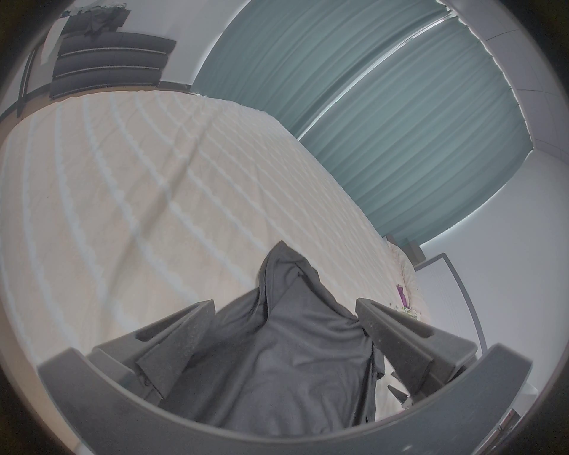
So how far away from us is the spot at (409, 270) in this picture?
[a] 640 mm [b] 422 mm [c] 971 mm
[c] 971 mm
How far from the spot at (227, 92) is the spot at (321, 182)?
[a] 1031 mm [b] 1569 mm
[b] 1569 mm
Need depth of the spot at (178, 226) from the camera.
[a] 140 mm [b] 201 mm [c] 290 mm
[b] 201 mm
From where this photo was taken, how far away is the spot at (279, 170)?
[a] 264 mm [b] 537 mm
[b] 537 mm
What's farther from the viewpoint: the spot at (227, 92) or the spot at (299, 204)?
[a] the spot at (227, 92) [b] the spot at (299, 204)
[a] the spot at (227, 92)
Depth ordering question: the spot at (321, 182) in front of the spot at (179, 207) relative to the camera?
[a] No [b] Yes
[a] No
